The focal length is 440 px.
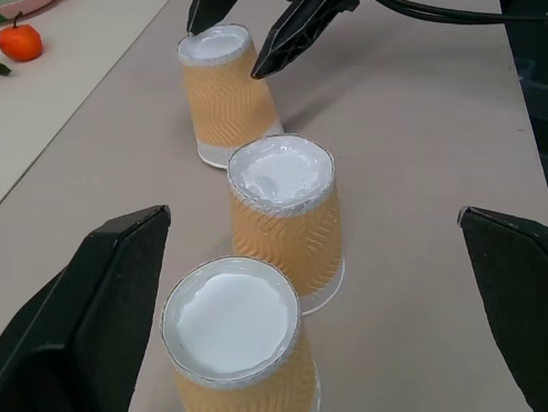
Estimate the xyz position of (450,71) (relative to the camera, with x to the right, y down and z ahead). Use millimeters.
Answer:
(163, -124, 396)

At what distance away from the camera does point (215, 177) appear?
330mm

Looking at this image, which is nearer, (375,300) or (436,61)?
(375,300)

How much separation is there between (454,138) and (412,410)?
0.694ft

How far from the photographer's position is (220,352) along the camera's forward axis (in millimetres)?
155

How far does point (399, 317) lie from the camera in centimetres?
24.5

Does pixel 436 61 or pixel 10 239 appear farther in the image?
pixel 436 61

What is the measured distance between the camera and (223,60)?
0.276m

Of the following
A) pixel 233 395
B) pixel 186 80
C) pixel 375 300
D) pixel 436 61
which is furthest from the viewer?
pixel 436 61

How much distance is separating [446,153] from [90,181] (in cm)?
27.4

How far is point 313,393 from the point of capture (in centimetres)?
20.3

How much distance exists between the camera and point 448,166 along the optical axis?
319mm

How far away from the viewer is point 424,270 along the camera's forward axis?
0.263 metres

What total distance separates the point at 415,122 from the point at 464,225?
274mm

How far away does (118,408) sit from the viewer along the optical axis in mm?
74

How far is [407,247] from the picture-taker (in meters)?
0.275

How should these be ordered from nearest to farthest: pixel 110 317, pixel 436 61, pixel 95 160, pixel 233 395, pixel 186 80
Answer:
pixel 110 317 → pixel 233 395 → pixel 186 80 → pixel 95 160 → pixel 436 61

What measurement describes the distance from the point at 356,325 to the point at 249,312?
0.102m

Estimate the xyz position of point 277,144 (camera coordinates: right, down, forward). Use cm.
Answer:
(0.2, -3.1, 22.3)

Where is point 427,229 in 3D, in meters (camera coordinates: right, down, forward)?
(0.100, 0.015, 0.283)

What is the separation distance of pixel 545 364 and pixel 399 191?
241mm

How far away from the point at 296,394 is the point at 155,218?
0.379 ft

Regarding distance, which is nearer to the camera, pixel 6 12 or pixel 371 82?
pixel 371 82
